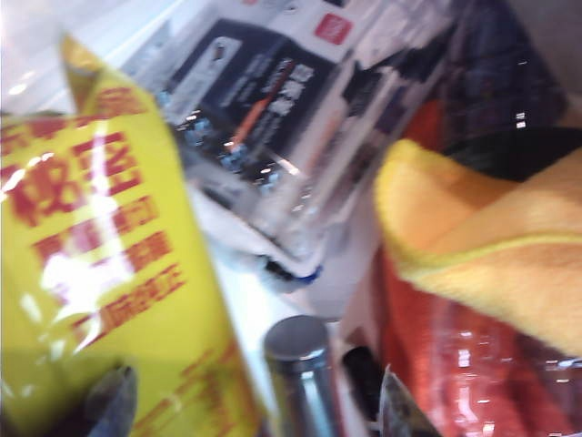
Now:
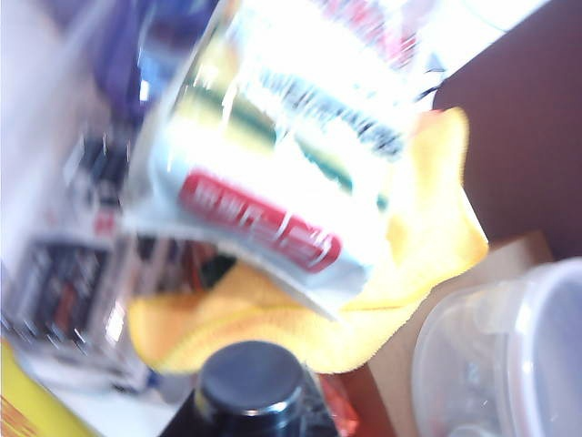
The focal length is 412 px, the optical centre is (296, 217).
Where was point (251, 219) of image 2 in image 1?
out of view
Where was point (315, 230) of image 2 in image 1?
out of view
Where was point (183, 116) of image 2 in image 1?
out of view
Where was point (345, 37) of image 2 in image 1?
out of view
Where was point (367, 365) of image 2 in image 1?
out of view
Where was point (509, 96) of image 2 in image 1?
out of view
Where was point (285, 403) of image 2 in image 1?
moved
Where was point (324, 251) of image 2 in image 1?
out of view
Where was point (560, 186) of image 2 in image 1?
out of view
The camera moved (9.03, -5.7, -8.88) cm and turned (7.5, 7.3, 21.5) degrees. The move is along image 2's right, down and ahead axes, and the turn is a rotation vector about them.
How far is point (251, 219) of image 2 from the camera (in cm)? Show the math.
In image 1: out of view, so can't triangulate
Depth ≈ 16.4 cm
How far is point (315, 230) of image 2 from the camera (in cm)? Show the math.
In image 1: out of view, so can't triangulate
Depth ≈ 16.8 cm
